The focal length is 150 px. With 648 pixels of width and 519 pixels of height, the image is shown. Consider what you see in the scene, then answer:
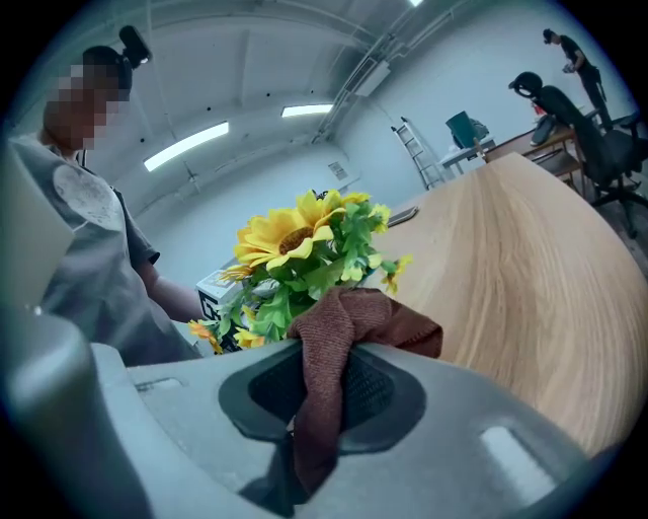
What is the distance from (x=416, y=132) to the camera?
2354mm

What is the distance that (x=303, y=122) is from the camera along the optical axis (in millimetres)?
2766

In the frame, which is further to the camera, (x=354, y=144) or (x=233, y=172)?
(x=354, y=144)

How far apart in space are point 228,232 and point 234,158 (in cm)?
144.8

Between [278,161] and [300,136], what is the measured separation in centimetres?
78.9

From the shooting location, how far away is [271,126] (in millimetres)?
2390

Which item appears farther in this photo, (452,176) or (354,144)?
(354,144)

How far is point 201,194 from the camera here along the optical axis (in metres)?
2.378

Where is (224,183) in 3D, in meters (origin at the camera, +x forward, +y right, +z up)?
(2.583, -2.076, 1.552)

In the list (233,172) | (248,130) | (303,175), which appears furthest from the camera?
(303,175)

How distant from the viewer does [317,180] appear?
3.539m

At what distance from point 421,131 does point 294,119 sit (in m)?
2.676

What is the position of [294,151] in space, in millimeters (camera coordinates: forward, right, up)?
(3311, -808, 2717)

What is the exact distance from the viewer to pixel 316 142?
359.1 cm

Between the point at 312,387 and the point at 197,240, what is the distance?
130.21 inches

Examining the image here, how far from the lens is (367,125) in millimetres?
2947

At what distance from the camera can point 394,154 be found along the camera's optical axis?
302.7 cm

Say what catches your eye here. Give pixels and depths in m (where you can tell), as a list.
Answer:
- leaves (273, 304)
- cloth (348, 325): 0.087 m
